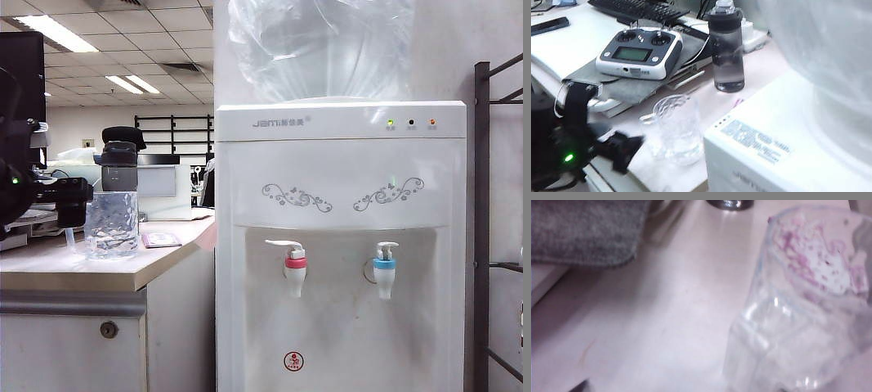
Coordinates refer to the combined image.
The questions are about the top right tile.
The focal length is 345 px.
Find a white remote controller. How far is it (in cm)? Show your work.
Pixel: (638, 54)
Edges: (606, 48), (678, 57)
Apparent size = sqrt((678 - 606)^2 + (57 - 48)^2) = 73 px
True size: about 16.8 cm
Depth = focal length * true size / apparent size = 345 * 16.8 / 73 = 79.4 cm
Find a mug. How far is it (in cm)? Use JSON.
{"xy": [676, 127], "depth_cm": 67.9}
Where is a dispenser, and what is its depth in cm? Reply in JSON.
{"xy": [774, 186], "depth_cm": 28.7}
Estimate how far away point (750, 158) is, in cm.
30.8
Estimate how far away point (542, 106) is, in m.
0.432
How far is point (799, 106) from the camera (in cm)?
36.4
